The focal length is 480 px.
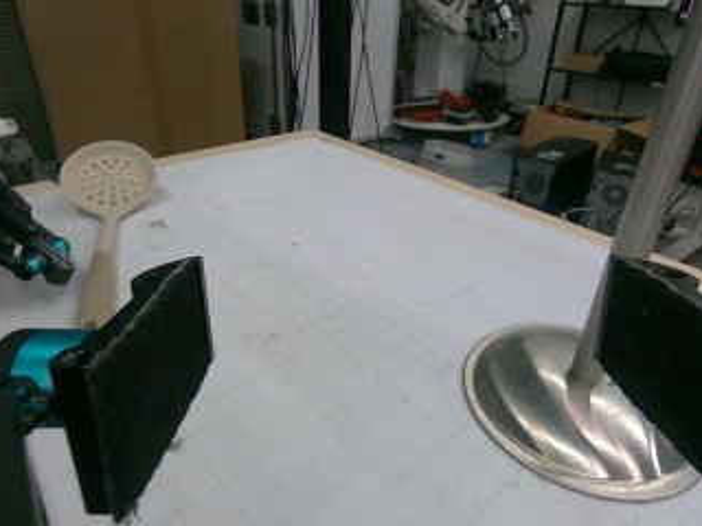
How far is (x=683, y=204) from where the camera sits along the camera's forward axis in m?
2.208

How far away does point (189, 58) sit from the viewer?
6.413 ft

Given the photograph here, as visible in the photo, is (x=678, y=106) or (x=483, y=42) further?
(x=483, y=42)

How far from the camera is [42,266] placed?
1.208 ft

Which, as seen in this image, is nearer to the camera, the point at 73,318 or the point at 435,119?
the point at 73,318

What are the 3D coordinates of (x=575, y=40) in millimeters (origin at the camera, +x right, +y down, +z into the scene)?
(1460, -1446, 3067)

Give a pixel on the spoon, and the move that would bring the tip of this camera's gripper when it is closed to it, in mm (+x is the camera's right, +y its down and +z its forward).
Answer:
(108, 183), offset (-288, -98, 435)

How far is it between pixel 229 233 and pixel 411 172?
0.951ft

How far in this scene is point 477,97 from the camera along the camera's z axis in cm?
330.4

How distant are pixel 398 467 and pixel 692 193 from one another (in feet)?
8.897

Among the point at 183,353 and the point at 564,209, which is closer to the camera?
the point at 183,353

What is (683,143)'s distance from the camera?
214 mm

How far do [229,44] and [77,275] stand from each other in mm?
1873

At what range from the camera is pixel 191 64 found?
1.972 metres

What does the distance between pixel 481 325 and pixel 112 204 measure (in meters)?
0.415

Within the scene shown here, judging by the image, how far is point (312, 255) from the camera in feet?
1.511

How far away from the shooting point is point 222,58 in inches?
79.80

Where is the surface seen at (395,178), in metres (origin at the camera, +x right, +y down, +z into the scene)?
(0.061, -0.114, 0.647)
